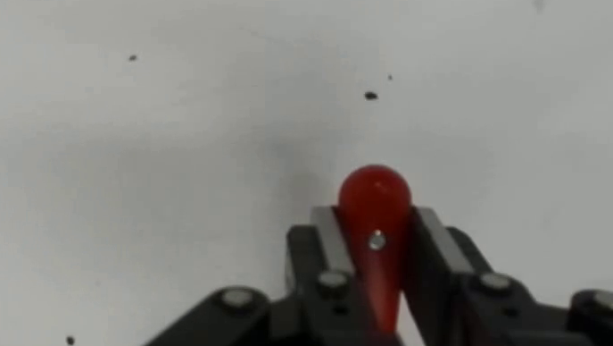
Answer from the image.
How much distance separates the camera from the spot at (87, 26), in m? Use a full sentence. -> Measured from the camera, the spot at (87, 26) is 0.169m away.
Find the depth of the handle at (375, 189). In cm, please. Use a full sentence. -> The z-distance from the camera to the handle at (375, 189) is 16.2cm.
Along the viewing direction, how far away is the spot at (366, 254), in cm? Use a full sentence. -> Relative to the camera, the spot at (366, 254) sits at a depth of 16.4cm.
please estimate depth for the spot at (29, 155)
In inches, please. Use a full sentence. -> The spot at (29, 155) sits 6.9in from the camera.
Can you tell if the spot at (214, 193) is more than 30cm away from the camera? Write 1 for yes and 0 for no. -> 0
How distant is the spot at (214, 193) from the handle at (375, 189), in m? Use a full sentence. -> From the handle at (375, 189) to the spot at (214, 193) it is 0.053m.
